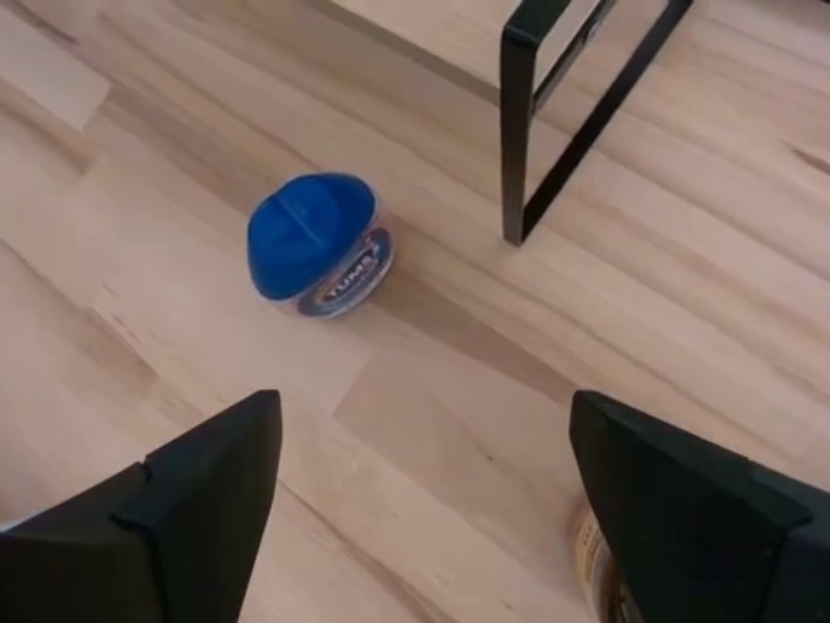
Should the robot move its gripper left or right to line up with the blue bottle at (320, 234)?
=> Left
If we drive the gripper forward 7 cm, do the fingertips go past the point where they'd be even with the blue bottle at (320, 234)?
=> No
